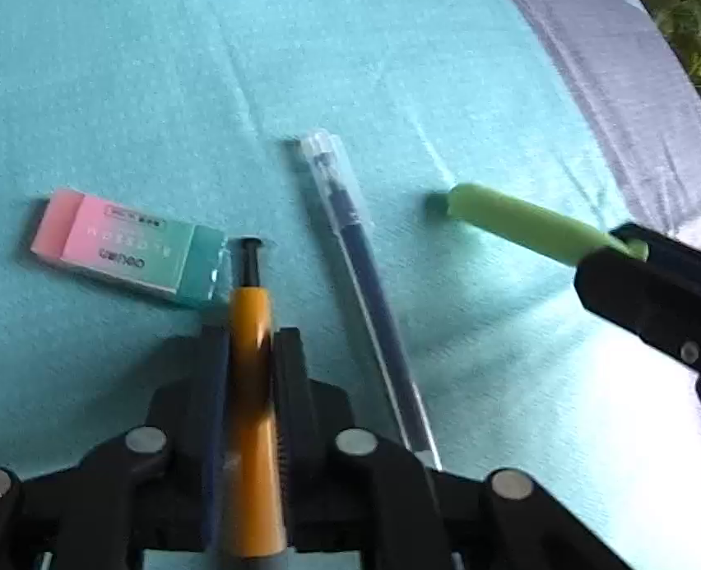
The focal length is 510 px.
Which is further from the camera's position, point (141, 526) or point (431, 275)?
point (431, 275)

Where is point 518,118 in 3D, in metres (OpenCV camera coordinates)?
(0.070, -0.064, 0.188)

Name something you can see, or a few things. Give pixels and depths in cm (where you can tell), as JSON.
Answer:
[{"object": "blue clear-barrel pen", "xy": [356, 256]}, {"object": "pink-green eraser", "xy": [127, 244], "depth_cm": 11.6}, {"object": "orange pen", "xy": [252, 420], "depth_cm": 11.4}, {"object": "green pen", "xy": [526, 222], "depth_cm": 13.8}]

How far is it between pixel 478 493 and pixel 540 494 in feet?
0.036

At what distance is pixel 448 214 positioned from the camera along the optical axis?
16.2 centimetres

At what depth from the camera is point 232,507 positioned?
0.113 m

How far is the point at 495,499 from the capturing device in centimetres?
7.5

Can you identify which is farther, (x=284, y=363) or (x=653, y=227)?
(x=653, y=227)

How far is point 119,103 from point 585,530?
158mm

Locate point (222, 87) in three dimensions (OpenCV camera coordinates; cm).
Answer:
(-4.0, -6.2, 14.8)

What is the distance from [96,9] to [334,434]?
15.6 cm

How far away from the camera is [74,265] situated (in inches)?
4.36

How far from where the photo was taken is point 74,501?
0.062 m

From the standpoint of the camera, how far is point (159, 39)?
145mm

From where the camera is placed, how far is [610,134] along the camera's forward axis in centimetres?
20.8

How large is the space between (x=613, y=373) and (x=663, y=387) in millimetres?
35

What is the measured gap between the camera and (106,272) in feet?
0.368

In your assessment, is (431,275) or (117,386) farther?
(431,275)
